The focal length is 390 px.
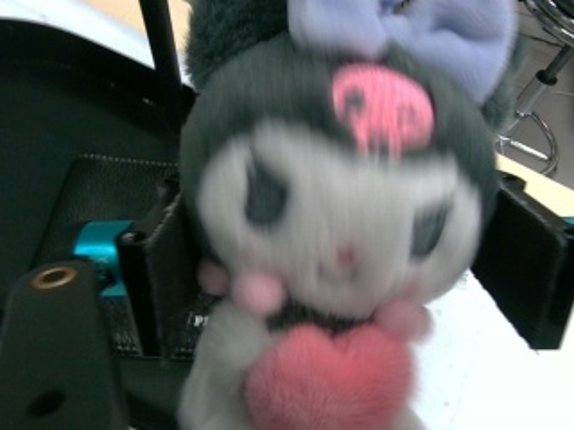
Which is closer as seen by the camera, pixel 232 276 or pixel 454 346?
pixel 232 276

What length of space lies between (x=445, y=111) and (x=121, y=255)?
0.07 metres

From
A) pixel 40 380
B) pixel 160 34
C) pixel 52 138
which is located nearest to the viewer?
pixel 40 380

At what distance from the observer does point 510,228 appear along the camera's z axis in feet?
0.29

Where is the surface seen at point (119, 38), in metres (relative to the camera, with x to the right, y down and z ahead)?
(-0.119, -0.126, 0.282)

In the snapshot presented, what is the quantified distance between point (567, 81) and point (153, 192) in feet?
5.73

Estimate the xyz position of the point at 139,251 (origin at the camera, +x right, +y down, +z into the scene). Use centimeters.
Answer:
(-2.9, 0.7, 7.8)

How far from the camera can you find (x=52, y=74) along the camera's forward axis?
251 millimetres

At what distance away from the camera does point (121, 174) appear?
0.20 metres

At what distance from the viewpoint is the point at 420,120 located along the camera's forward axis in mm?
75

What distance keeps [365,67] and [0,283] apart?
19.1 centimetres

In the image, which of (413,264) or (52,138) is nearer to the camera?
(413,264)

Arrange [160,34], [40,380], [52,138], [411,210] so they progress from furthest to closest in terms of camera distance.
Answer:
[52,138] → [160,34] → [411,210] → [40,380]

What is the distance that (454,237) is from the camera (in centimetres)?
7.9

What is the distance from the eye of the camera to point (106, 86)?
249 mm

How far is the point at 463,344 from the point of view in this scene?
7.69 inches

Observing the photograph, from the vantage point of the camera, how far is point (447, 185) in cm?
7.6

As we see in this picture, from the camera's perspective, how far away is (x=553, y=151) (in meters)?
1.05

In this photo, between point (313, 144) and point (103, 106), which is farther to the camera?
point (103, 106)

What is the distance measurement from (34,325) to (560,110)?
1653 millimetres

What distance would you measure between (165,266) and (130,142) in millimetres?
172

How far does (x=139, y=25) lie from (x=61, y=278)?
0.28 meters

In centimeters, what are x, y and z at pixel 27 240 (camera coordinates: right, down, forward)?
(-12.7, 1.3, 19.6)
